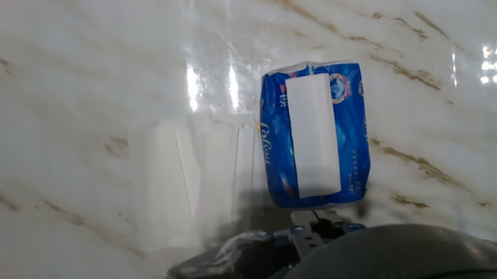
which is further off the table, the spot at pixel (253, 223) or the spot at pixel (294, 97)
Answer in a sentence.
Of the spot at pixel (253, 223) and the spot at pixel (294, 97), the spot at pixel (294, 97) is higher.
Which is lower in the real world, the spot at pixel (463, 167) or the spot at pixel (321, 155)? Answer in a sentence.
Of the spot at pixel (463, 167) and the spot at pixel (321, 155), the spot at pixel (463, 167) is lower.
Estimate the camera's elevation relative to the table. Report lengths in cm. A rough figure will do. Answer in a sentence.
The camera is 39 cm above the table.
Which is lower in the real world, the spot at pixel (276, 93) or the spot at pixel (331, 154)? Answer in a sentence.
Of the spot at pixel (276, 93) and the spot at pixel (331, 154), the spot at pixel (276, 93) is lower.
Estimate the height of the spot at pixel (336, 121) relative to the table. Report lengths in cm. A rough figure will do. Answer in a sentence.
The spot at pixel (336, 121) is 5 cm above the table.
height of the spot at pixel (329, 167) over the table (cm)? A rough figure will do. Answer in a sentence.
The spot at pixel (329, 167) is 6 cm above the table.
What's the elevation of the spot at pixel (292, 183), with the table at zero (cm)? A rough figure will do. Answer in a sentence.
Relative to the table, the height of the spot at pixel (292, 183) is 4 cm.
